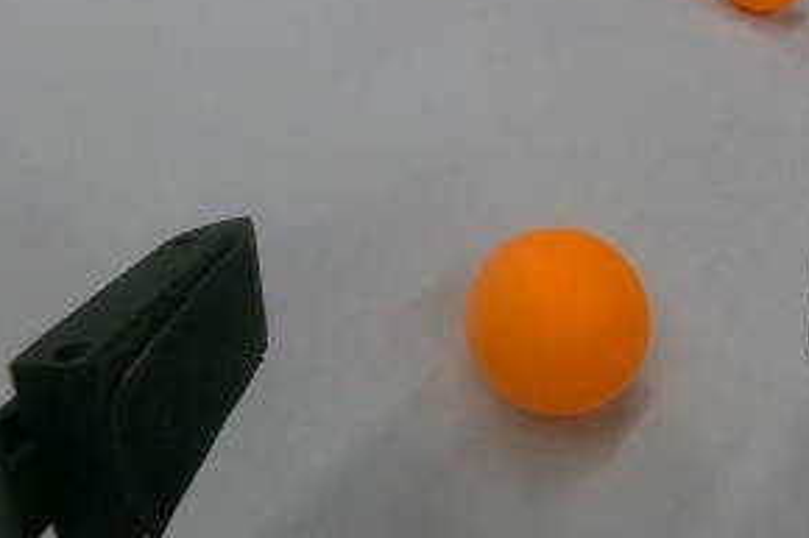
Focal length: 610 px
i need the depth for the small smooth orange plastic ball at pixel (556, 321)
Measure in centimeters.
Roughly 12 centimeters.

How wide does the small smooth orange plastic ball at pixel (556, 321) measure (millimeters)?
Maybe 38 millimeters.

